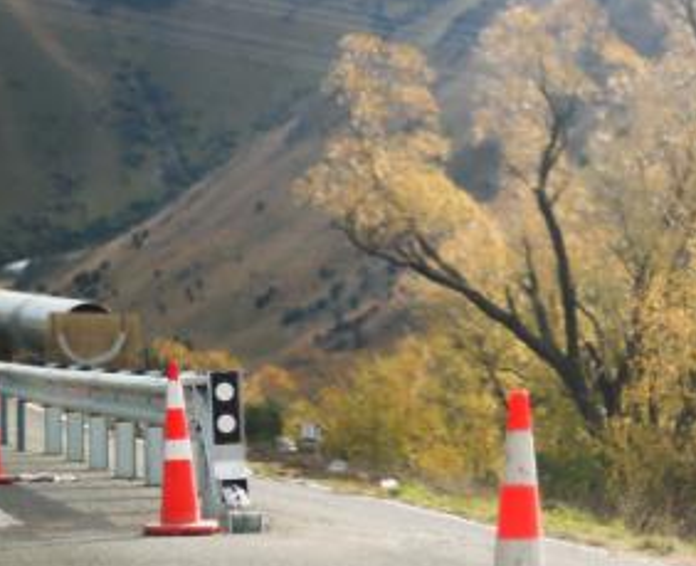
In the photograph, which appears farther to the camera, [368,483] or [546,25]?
[546,25]

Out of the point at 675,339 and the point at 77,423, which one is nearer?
the point at 77,423

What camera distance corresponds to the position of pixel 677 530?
20.3 m

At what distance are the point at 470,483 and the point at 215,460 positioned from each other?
37.5ft

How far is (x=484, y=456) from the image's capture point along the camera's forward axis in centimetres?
4550

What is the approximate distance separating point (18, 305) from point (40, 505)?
34.8m

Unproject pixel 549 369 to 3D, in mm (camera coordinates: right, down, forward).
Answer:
(4063, 1739, 44583)

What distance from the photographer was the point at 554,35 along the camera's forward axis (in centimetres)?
4163

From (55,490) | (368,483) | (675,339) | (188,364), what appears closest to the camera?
(55,490)

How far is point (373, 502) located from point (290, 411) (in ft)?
121

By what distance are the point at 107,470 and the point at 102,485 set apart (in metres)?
1.65

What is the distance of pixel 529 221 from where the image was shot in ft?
142

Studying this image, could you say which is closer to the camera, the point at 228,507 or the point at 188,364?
the point at 228,507

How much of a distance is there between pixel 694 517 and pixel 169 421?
11.6 metres

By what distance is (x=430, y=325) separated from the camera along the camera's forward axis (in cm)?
4680

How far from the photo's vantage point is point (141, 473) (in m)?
19.0

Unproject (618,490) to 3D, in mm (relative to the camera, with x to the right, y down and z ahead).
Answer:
(4129, 3160, 33837)

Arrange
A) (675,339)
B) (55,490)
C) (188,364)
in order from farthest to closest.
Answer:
1. (188,364)
2. (675,339)
3. (55,490)

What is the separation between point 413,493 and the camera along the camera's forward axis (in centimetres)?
1967

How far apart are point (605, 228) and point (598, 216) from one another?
1.04 ft

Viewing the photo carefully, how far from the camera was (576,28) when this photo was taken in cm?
4084

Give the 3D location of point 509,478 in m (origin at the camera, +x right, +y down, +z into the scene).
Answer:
(0.56, 0.68, 7.69)

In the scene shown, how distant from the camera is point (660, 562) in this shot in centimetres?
1327
